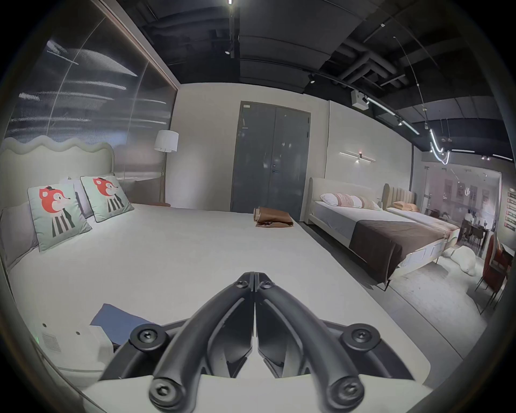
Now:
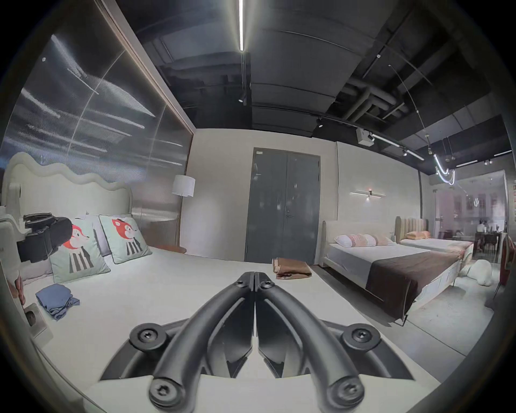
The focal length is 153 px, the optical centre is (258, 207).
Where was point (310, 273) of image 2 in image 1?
[291, 223]
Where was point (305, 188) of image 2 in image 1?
[293, 143]
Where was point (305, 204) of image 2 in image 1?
[292, 160]
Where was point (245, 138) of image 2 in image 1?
[232, 92]
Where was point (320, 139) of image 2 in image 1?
[312, 96]
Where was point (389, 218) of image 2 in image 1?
[378, 184]
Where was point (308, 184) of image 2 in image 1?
[296, 140]
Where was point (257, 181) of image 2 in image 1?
[244, 137]
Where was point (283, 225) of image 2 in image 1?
[269, 180]
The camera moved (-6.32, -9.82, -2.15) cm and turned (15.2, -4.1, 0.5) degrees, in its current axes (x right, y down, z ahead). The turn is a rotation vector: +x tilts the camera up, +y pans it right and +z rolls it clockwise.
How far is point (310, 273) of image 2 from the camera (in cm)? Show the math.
In image 1: (291, 223)
Lens distortion: too large to triangulate
Estimated depth ≈ 103.5 cm
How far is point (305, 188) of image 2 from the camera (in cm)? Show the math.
In image 1: (293, 143)
Lens distortion: small
Without the rotation = (293, 143) rotated by (-15.2, 4.1, -0.5) degrees = (302, 186)
Disparity in x = 302 - 305 = -3 px, too small to triangulate
Estimated depth ≈ 303.0 cm
